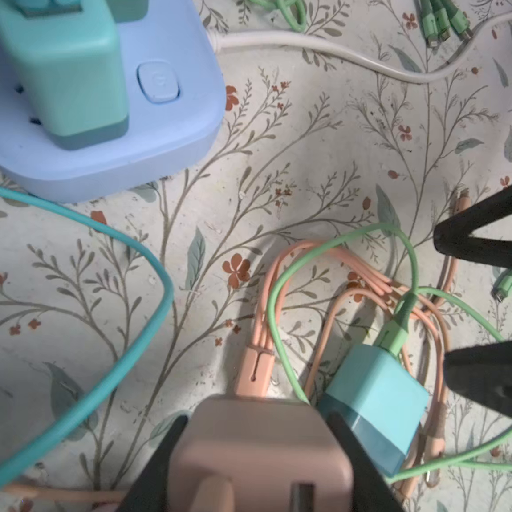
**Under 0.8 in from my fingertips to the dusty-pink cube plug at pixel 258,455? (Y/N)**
N

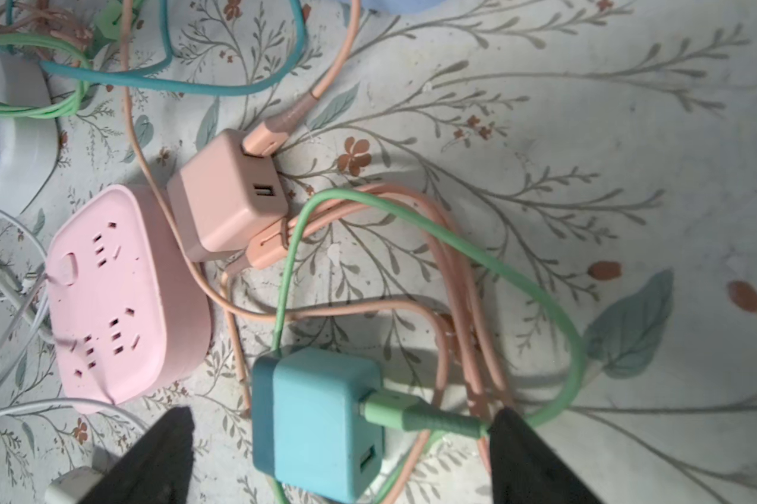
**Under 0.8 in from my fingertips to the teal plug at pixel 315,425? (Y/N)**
N

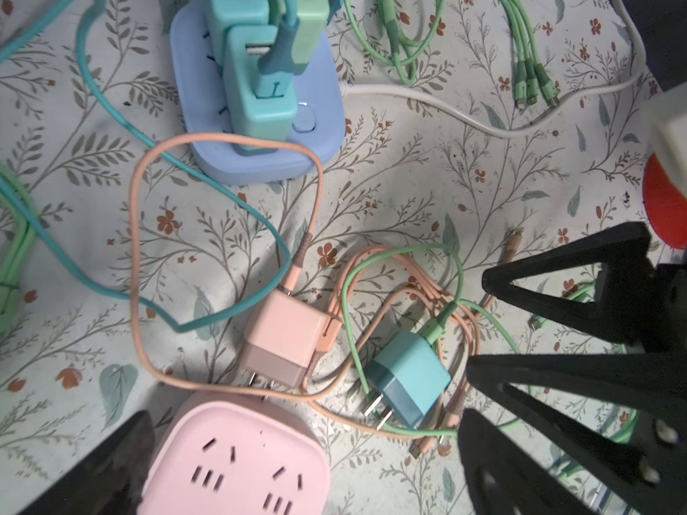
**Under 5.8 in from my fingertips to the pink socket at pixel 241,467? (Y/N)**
Y

